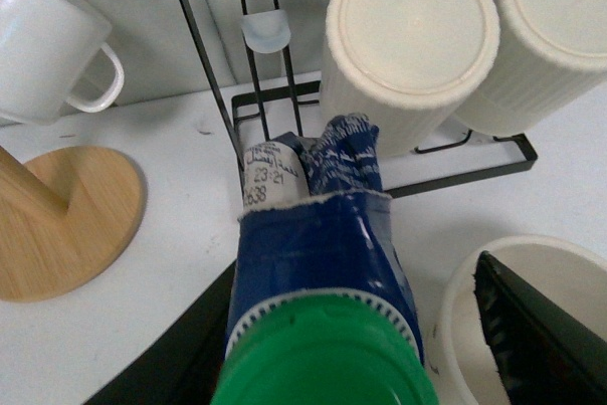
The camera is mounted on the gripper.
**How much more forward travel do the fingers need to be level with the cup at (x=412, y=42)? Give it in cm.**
9.3

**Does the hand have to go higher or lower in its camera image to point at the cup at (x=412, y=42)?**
up

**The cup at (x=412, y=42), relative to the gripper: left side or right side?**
right

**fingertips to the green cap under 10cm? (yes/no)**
yes

